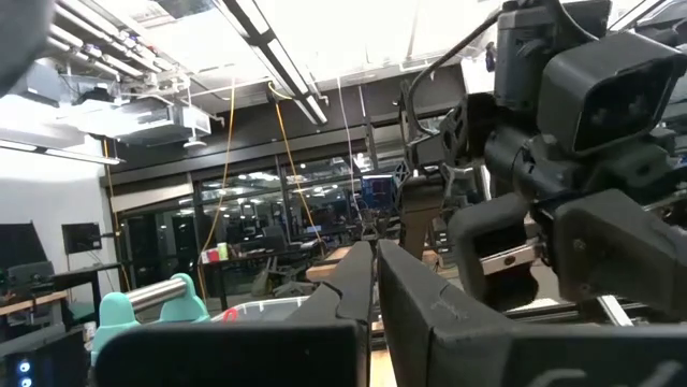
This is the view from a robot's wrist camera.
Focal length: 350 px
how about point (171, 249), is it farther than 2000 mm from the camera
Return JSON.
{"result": true}

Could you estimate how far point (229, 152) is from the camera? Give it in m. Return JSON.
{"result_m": 5.373}

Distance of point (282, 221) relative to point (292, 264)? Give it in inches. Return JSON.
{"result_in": 26.2}

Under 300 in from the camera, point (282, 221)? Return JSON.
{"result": true}

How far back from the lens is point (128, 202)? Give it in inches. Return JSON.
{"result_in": 209.0}

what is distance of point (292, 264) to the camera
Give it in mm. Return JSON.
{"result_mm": 4916}

